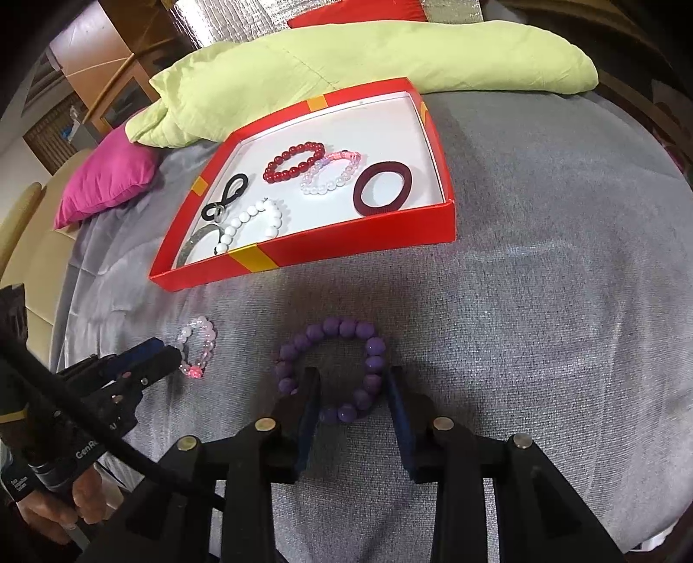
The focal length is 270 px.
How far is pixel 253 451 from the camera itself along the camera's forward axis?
0.212ft

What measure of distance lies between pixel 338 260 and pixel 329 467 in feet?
0.39

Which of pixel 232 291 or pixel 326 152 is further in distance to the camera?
pixel 326 152

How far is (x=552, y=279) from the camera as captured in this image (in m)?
0.12

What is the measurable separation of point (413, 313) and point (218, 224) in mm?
216

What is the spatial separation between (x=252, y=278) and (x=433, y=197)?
13.9cm

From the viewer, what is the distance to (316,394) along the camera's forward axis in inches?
4.13

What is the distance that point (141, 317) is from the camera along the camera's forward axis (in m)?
0.23

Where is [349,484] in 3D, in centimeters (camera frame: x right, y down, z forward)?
(-0.1, 8.6, 10.8)

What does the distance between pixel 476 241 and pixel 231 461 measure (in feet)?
0.52

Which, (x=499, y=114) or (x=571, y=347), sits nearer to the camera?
(x=571, y=347)

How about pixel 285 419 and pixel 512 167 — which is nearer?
pixel 285 419

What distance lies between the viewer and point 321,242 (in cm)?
15.3

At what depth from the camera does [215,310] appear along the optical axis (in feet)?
0.61

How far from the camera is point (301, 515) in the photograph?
10.7 centimetres

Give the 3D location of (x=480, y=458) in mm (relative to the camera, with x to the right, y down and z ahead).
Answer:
(38, 45, 63)

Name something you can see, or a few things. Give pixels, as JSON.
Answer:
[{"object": "purple bead bracelet", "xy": [334, 368]}]

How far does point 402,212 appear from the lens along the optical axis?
128mm
